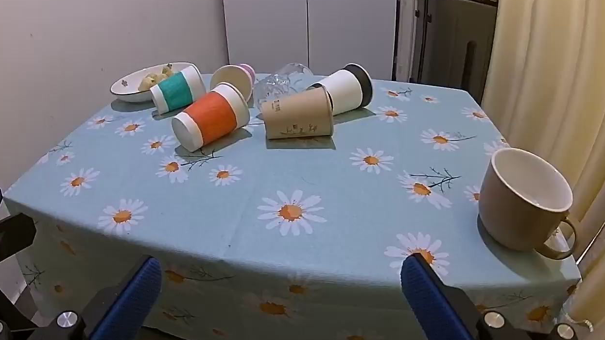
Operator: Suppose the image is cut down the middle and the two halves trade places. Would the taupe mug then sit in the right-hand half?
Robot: no
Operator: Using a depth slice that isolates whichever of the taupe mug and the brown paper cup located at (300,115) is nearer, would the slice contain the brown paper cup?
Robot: no
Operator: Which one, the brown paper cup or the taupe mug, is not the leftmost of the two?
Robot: the taupe mug
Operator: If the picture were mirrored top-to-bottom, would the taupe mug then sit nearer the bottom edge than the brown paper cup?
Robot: no
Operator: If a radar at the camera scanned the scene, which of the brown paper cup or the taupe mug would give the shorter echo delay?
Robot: the taupe mug
